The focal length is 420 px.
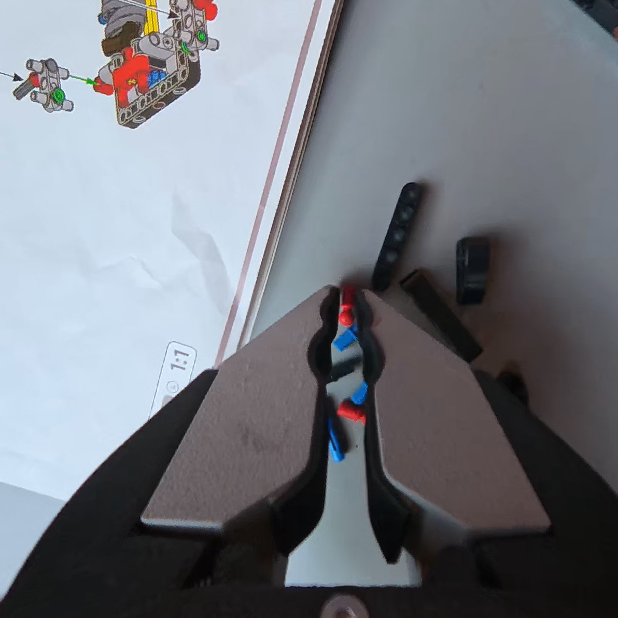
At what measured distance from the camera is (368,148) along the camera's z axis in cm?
15.4

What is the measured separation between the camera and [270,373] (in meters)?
0.095

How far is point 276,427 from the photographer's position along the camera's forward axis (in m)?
0.081

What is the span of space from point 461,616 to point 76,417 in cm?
15.8

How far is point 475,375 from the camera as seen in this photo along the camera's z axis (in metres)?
0.090

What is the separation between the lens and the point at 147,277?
15.9cm

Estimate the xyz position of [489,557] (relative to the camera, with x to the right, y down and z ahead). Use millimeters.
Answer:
(26, 36, 56)

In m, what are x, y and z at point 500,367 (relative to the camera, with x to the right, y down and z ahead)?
(0.073, 0.023, 0.151)

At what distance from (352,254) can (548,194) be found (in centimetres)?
7.5

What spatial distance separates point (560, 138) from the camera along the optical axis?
0.147 meters

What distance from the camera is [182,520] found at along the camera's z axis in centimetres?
6.5

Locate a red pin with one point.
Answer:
(346, 308)

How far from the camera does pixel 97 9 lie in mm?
154
